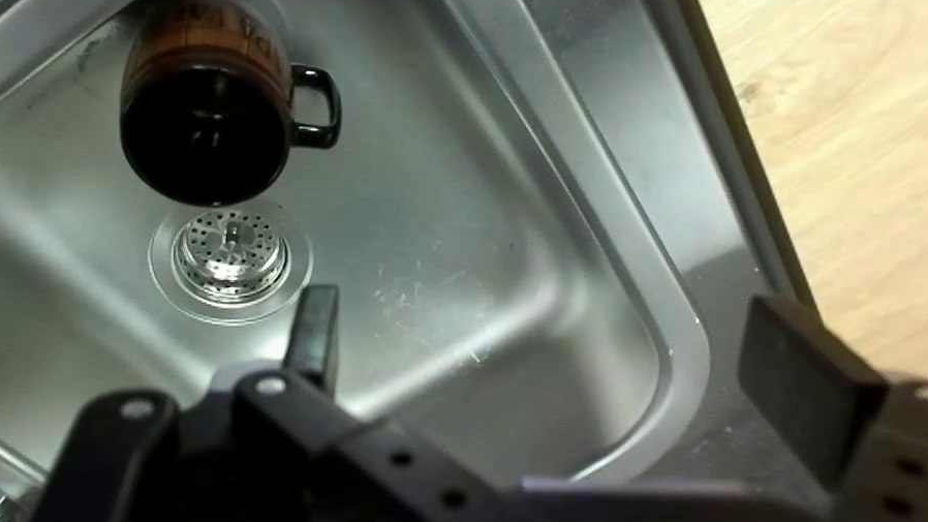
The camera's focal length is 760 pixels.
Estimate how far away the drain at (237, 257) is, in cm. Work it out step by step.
Physical span ~ 8.5 cm
Edge pixels: (174, 257), (287, 257)
Span in the image = 287 - 174 = 113 px
Depth = focal length * physical span / span in the image = 760 * 8.5 / 113 = 57.2 cm
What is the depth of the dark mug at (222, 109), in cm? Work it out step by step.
Physical span ~ 10.9 cm
Edge pixels: (158, 10), (271, 183)
Span in the image = sqrt((271 - 158)**2 + (183 - 10)**2) = 207 px
Depth = focal length * physical span / span in the image = 760 * 10.9 / 207 = 40.0 cm
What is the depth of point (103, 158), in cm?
51.3
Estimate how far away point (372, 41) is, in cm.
49.0
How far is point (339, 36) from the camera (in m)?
0.486
